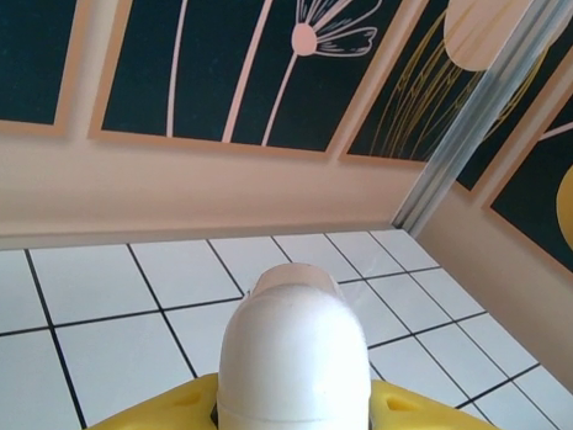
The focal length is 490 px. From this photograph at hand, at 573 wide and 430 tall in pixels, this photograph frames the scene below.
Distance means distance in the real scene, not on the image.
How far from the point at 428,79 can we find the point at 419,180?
0.210 m

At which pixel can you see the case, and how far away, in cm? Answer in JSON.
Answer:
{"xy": [293, 391], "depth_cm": 6.4}

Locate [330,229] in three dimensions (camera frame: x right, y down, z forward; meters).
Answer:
(0.070, 0.023, 0.763)

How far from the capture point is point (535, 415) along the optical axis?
22.45 inches

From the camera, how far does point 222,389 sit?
0.069m

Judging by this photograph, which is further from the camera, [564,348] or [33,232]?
[564,348]

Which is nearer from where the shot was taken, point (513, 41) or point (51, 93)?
point (51, 93)

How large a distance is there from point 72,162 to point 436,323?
488mm

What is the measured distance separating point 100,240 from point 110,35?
210mm

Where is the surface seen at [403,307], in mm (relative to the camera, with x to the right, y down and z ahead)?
(156, 123, 646)

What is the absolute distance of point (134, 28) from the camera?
0.429 m

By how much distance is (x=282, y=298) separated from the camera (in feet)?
0.233

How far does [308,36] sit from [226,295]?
29.5cm

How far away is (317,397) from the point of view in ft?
0.211

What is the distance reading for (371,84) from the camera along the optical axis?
0.638m

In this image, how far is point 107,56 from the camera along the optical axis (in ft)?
1.415

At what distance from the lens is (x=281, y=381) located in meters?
0.064

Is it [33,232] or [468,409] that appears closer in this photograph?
[33,232]
